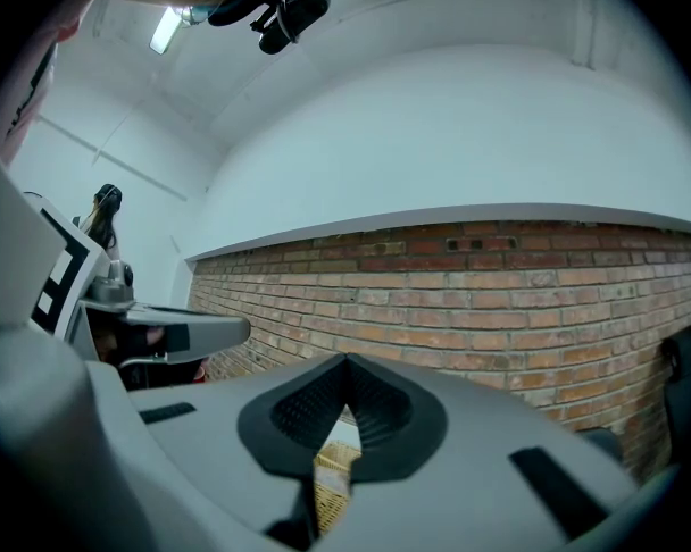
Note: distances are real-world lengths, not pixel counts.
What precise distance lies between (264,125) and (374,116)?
1.530 metres

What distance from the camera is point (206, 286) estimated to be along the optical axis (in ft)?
4.011

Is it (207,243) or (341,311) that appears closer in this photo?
(341,311)

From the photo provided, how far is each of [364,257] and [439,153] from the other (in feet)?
1.372

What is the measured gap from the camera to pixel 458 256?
0.454 m

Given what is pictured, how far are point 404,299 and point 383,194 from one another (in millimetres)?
319

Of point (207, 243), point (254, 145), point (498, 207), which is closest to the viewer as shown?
point (498, 207)

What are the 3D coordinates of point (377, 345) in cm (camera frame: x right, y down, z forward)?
(9.9, 21.5, 50.5)

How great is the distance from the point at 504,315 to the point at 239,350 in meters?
1.140

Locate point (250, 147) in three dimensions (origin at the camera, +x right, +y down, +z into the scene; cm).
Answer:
(-91.9, -123.3, 128.4)

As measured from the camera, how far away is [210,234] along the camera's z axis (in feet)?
3.580

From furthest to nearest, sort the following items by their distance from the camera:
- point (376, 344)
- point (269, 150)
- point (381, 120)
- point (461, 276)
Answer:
point (269, 150) > point (381, 120) > point (376, 344) > point (461, 276)

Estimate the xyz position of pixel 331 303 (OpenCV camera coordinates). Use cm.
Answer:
(-5.2, 10.1, 61.9)

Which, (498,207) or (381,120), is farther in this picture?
(381,120)

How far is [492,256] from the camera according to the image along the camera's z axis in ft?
1.329

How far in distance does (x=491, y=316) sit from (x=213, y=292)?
159.3 centimetres

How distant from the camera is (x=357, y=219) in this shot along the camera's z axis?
0.502 metres

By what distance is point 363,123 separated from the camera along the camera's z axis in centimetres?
60.9

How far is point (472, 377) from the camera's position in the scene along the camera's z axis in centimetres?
36.1

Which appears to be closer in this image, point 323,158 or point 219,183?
point 323,158

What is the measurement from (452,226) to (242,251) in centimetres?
115.4

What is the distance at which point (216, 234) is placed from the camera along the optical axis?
40.31 inches

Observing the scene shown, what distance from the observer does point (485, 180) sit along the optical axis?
1.101 ft
